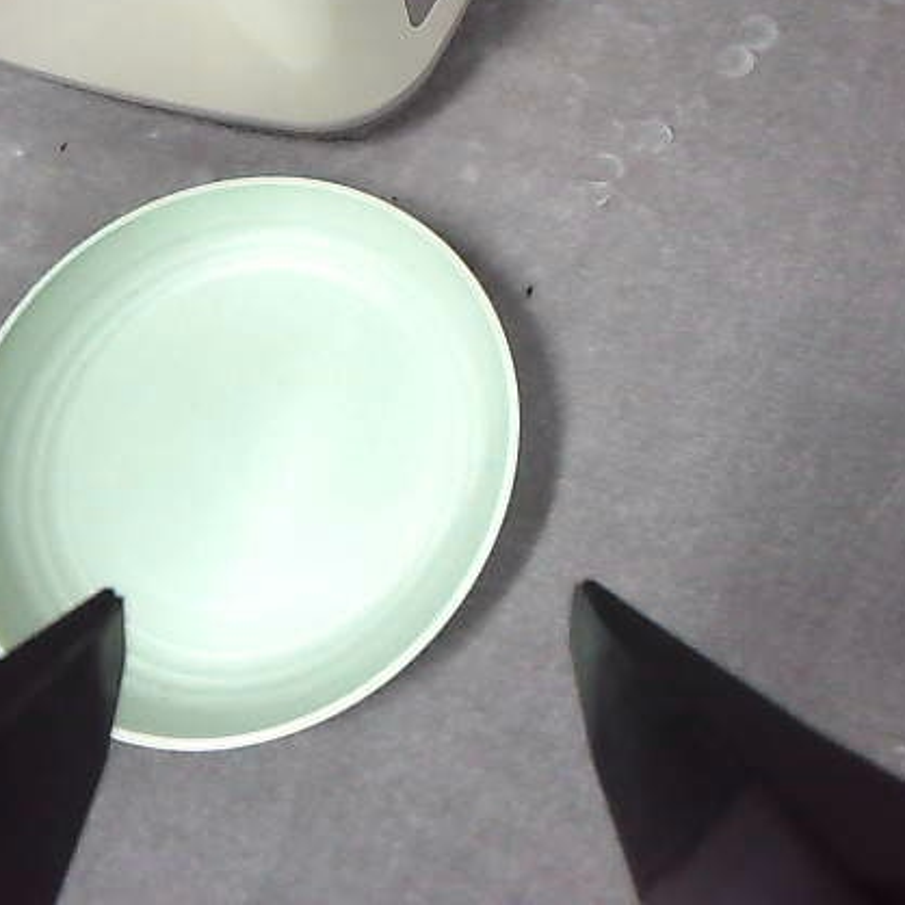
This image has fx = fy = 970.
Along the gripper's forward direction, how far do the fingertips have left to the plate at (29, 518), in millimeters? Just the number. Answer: 202
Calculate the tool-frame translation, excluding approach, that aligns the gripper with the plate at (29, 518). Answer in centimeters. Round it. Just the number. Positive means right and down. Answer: [-11, 10]
